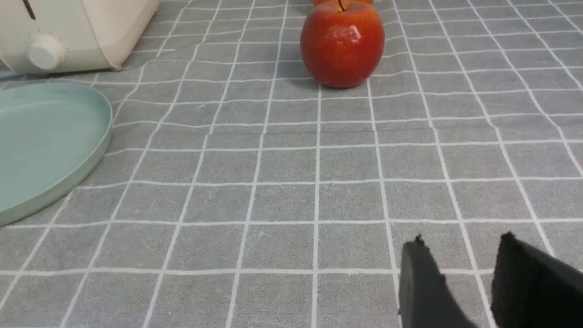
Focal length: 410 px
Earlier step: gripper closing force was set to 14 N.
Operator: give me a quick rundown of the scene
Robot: A grey tiled surface with light grout lines fills most of the view, with a red apple near the top and something orange partly hidden behind it. A pale green plate and part of a cream-coloured object with a round knob are on the left. Dark gripper fingers show at the bottom right.
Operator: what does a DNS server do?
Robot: It translates domain names into IP addresses.
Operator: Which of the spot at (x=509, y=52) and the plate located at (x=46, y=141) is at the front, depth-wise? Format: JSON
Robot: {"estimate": "plate located at (x=46, y=141)"}
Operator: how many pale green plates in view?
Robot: There is one pale green plate.
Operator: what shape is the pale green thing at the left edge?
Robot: It looks round, though the frame cuts part of it off.
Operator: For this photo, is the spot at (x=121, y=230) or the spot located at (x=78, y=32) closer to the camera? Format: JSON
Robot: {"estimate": "spot at (x=121, y=230)"}
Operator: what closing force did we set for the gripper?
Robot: The gripper closing force was set to 14 N.
